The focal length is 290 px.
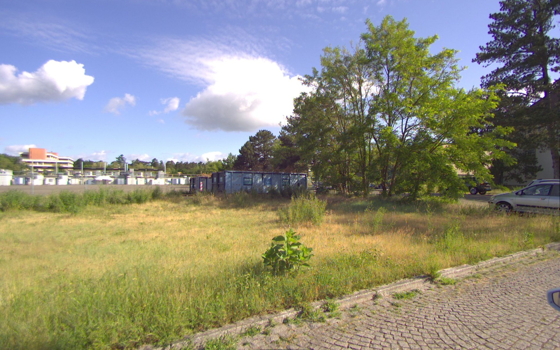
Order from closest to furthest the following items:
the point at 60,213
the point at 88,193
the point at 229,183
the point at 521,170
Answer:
the point at 60,213
the point at 88,193
the point at 229,183
the point at 521,170

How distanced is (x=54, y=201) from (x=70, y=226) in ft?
16.1

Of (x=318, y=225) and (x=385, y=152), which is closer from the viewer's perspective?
(x=318, y=225)

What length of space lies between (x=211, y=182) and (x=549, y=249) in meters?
17.4

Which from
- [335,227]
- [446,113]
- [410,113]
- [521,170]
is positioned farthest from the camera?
[521,170]

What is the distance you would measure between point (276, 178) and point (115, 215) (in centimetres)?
1107

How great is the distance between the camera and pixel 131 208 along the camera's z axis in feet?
40.0

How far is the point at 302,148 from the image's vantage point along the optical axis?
1806 cm

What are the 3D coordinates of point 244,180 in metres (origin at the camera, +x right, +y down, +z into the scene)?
(-2.49, 0.23, 18.95)

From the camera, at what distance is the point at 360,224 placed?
9199 mm

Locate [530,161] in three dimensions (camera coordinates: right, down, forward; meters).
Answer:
(41.97, -2.55, 48.54)

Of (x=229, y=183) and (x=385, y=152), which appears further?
(x=229, y=183)

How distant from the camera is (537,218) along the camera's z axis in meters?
9.11

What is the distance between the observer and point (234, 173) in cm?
1856

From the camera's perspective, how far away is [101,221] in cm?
940

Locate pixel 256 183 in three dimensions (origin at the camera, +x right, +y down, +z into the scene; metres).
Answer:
(-1.72, 0.39, 19.40)

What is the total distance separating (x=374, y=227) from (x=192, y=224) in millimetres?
5487

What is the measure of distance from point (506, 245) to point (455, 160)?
9428 millimetres

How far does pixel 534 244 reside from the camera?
22.3 ft

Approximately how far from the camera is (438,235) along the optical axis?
23.4 feet

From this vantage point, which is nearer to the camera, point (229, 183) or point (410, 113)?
point (410, 113)

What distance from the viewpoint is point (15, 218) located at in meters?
9.92

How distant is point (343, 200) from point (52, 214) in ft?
39.6
